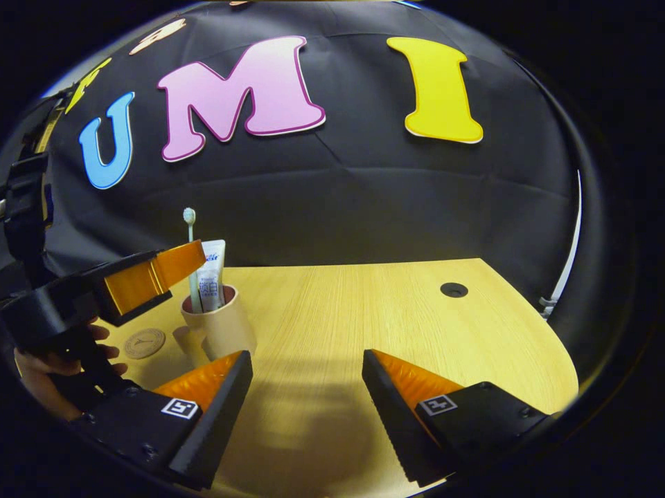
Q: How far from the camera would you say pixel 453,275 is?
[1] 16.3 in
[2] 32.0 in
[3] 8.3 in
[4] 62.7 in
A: 1
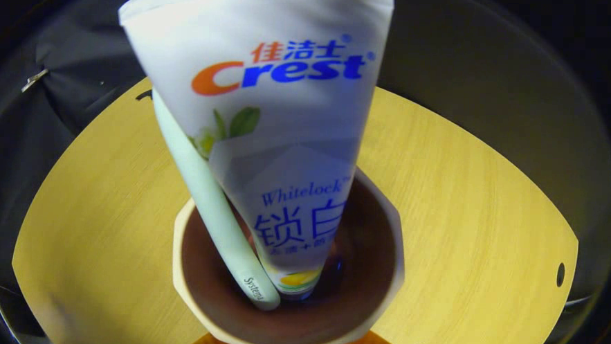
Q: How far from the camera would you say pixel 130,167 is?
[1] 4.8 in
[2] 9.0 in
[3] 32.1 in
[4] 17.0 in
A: 2
